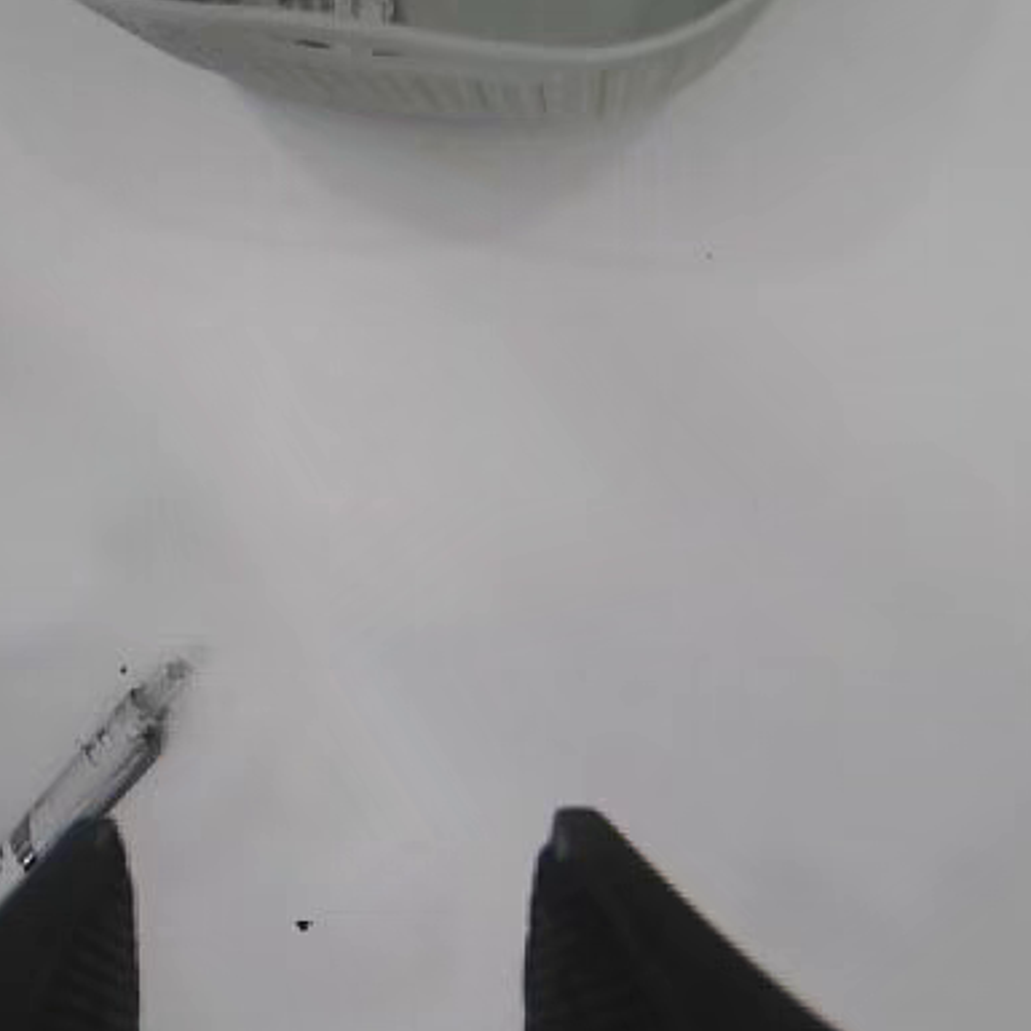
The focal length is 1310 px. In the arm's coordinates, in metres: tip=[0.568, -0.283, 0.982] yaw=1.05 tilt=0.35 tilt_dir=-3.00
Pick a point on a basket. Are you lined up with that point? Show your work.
Basket: at (309, 57)
Going straight down, the gripper lands at: (486, 559)
Offset right in the picture: about -0.028 m
Offset up in the picture: about 0.098 m
Picture right, in the arm's axes = (cos(yaw), sin(yaw)) = (cos(1.05), sin(1.05)) = (0.498, 0.867)
Picture up, in the arm's axes = (-sin(yaw), cos(yaw)) = (-0.867, 0.498)
Move = offset right * picture right + offset up * picture up = -0.028 * (0.498, 0.867) + 0.098 * (-0.867, 0.498) = (-0.099, 0.025) m
Target = tip + move = (0.568, -0.283) + (-0.099, 0.025) = (0.469, -0.258) m
Distance to move = sqrt((-0.099)^2 + 0.025^2) = 0.102 m
Lined up (within 0.02 m)? 0.102 >= 0.02, so no
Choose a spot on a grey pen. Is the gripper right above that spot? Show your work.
Grey pen: at (124, 748)
Going straight down, the gripper lands at: (486, 559)
Offset right in the picture: about -0.086 m
Offset up in the picture: about -0.047 m
Picture right, in the arm's axes = (cos(yaw), sin(yaw)) = (cos(1.05), sin(1.05)) = (0.498, 0.867)
Picture up, in the arm's axes = (-sin(yaw), cos(yaw)) = (-0.867, 0.498)
Move = offset right * picture right + offset up * picture up = -0.086 * (0.498, 0.867) + (-0.047) * (-0.867, 0.498) = (-0.002, -0.098) m
Target = tip + move = (0.568, -0.283) + (-0.002, -0.098) = (0.566, -0.381) m
Distance to move = sqrt((-0.002)^2 + (-0.098)^2) = 0.098 m
Lined up (within 0.02 m)? 0.098 >= 0.02, so no
